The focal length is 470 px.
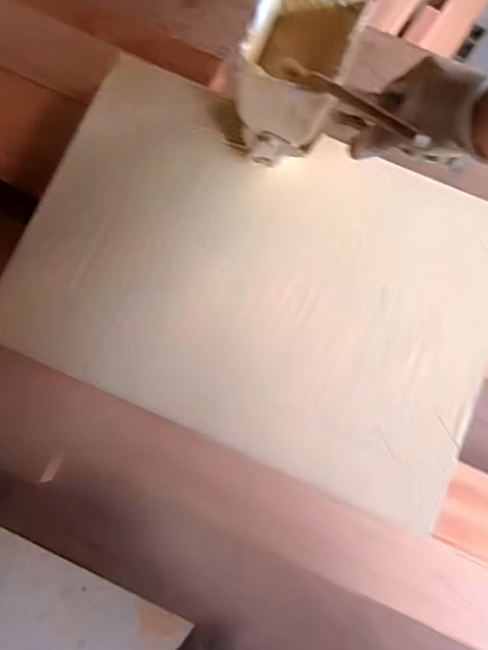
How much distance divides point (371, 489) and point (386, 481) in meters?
0.017

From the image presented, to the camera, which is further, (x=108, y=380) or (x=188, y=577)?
(x=188, y=577)

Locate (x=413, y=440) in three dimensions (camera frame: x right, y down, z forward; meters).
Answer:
(0.182, 0.125, 0.511)

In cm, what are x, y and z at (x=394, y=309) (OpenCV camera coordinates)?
(16.9, -1.6, 54.1)

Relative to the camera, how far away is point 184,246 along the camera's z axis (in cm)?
54.3

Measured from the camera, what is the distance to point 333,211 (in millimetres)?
551

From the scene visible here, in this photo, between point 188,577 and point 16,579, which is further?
point 16,579

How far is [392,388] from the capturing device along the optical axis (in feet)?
1.719

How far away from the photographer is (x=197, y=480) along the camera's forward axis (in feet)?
1.991

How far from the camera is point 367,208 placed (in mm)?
557

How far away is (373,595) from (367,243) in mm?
409

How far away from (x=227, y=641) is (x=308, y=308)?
38.9cm

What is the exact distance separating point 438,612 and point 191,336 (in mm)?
412

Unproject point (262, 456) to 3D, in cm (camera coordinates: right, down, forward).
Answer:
(2.0, 14.4, 51.2)

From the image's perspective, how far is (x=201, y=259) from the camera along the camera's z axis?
0.540 m

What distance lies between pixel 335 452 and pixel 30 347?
34.7 cm

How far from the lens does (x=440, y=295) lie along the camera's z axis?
0.548 metres

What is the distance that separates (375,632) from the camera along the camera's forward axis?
557mm

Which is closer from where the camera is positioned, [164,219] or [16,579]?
[164,219]

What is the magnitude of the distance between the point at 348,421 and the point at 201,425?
161mm

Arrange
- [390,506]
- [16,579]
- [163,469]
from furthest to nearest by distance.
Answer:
1. [16,579]
2. [163,469]
3. [390,506]

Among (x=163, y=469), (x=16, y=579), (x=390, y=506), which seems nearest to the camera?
(x=390, y=506)

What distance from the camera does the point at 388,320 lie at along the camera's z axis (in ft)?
1.768
